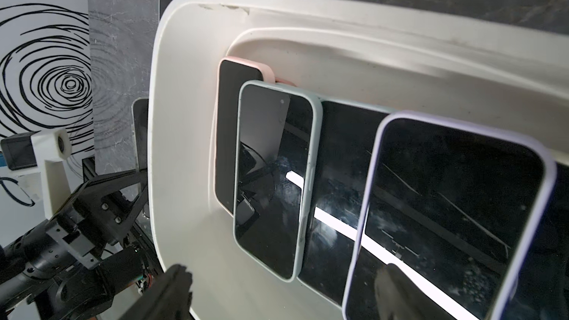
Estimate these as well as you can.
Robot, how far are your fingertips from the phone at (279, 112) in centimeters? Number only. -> 11.1
